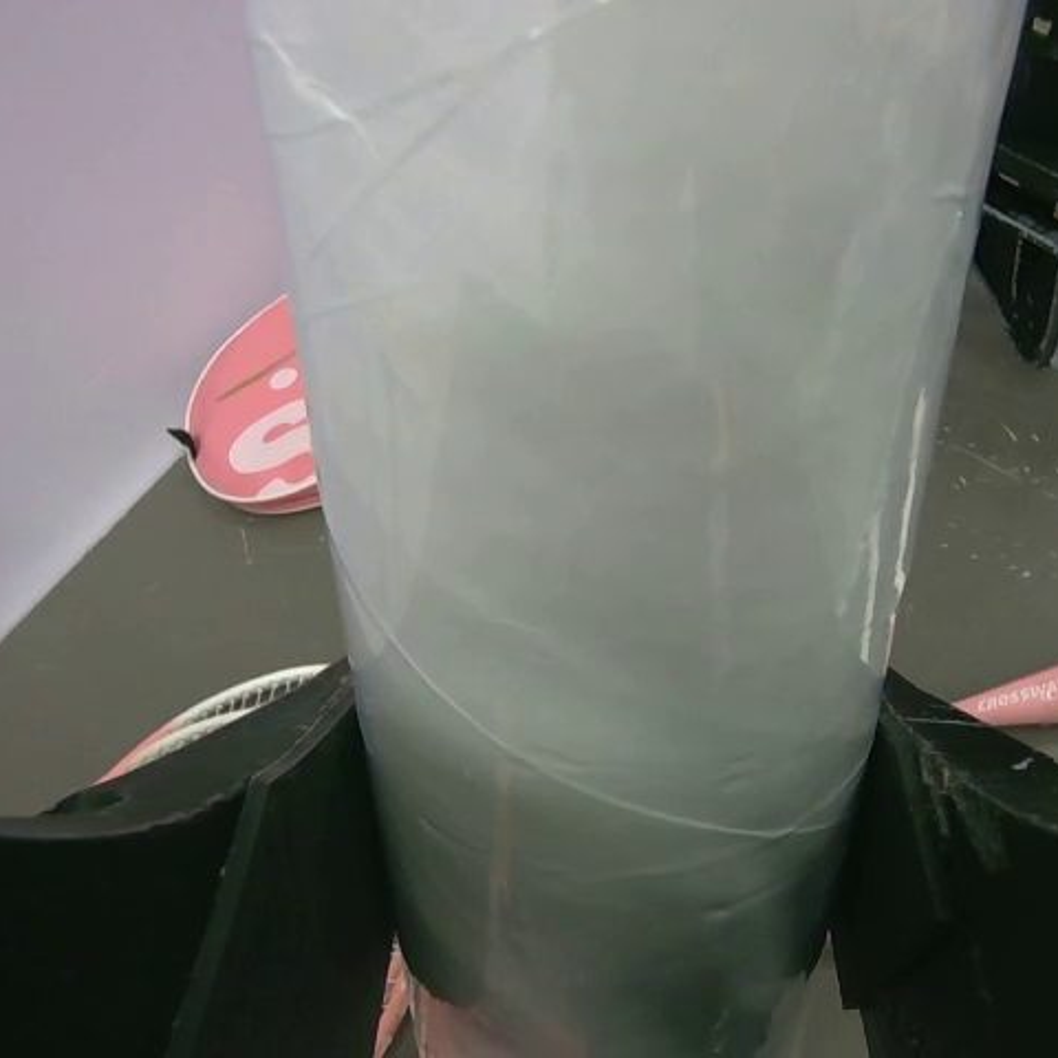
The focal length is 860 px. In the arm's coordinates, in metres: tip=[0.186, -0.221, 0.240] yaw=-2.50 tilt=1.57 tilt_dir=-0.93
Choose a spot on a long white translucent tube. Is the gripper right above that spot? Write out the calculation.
Long white translucent tube: at (618, 441)
Where the gripper would land: (833, 958)
Offset right in the picture ≈ 0.029 m (measured in the arm's xy plane; from this camera angle, the point appears left of the landing spot)
Offset up in the picture ≈ -0.033 m (measured in the arm's xy plane; from this camera angle, the point appears above the landing spot)
Picture right, in the arm's axes = (cos(yaw), sin(yaw)) = (cos(-2.50), sin(-2.50)) = (-0.801, -0.598)
Picture up, in the arm's axes = (-sin(yaw), cos(yaw)) = (0.598, -0.801)
Move = offset right * picture right + offset up * picture up = 0.029 * (-0.801, -0.598) + (-0.033) * (0.598, -0.801) = (-0.043, 0.009) m
Target = tip + move = (0.186, -0.221) + (-0.043, 0.009) = (0.143, -0.212) m
Length of the move = sqrt((-0.043)^2 + 0.009^2) = 0.044 m
Lined up (within 0.02 m)? 0.044 >= 0.02, so no
